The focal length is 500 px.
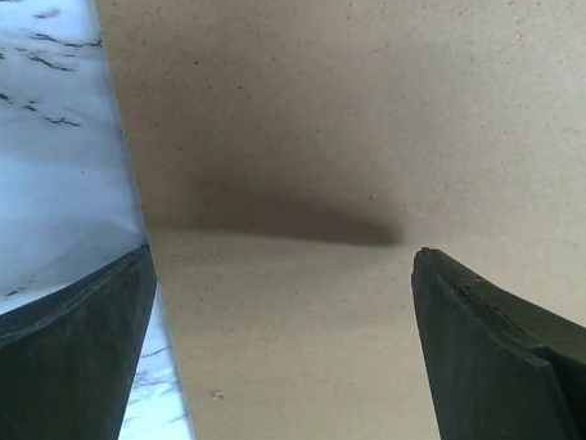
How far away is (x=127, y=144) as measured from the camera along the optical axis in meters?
0.13

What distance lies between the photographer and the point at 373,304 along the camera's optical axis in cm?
17.9

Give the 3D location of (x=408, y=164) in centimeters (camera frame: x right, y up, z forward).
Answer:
(3.4, 1.7, 14.7)

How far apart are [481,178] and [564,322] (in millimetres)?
74

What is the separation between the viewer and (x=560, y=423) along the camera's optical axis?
0.06 meters

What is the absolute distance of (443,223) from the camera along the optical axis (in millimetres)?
163

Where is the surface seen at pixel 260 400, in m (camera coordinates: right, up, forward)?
(-0.013, -0.072, 0.204)

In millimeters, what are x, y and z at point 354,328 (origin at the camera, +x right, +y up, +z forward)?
(23, -40, 186)

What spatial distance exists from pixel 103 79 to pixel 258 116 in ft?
0.12

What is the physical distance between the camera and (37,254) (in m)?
0.14

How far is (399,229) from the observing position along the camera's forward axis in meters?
0.16

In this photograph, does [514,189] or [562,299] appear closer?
[514,189]

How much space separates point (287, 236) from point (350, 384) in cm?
8.3

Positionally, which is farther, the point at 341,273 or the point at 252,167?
the point at 341,273

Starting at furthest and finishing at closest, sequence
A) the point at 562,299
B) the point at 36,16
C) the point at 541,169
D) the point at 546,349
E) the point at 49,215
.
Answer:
the point at 562,299 → the point at 541,169 → the point at 49,215 → the point at 36,16 → the point at 546,349

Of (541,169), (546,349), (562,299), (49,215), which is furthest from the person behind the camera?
(562,299)

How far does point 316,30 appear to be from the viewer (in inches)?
4.65

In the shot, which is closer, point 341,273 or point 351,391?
point 341,273

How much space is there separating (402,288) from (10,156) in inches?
4.98

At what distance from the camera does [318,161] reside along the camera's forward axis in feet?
0.46

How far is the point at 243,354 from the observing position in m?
0.18

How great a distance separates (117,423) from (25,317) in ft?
0.13

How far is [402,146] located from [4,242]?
11.1 centimetres
